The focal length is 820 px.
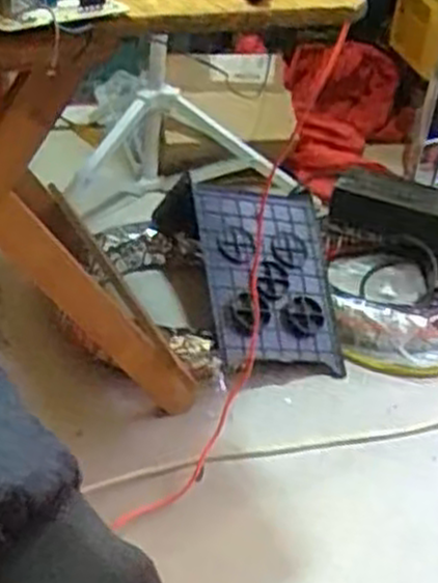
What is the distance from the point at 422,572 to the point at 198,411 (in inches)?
12.70

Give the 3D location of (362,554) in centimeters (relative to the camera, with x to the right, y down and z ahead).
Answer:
(16.1, 29.6, 91.6)

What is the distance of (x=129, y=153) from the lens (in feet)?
5.07

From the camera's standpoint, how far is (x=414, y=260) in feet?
4.40

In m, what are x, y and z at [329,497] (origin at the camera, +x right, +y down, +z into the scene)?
(0.131, 0.246, 0.971)

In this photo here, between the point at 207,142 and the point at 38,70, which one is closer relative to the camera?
the point at 38,70

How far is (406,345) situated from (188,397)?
1.152 ft

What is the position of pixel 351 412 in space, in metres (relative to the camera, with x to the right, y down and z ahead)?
(0.173, 0.160, 1.078)

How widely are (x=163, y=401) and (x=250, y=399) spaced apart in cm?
12.4

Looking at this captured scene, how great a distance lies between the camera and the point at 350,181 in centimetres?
135.5

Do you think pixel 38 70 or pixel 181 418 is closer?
pixel 38 70

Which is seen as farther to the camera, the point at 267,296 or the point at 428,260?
the point at 428,260

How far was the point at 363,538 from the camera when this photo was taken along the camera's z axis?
932 mm

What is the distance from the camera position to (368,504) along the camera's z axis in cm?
97.0

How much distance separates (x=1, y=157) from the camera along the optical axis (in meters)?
0.72

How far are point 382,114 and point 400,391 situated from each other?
78.8 centimetres

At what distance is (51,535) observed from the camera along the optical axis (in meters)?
0.26

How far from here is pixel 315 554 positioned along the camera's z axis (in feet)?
3.00

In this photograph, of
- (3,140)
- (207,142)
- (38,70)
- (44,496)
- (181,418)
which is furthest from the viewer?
(207,142)

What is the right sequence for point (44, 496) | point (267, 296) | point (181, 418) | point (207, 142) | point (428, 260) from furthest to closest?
1. point (207, 142)
2. point (428, 260)
3. point (267, 296)
4. point (181, 418)
5. point (44, 496)

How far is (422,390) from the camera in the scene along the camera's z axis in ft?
3.73

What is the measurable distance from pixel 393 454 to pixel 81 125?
1.01 m

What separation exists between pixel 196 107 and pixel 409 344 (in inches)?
22.58
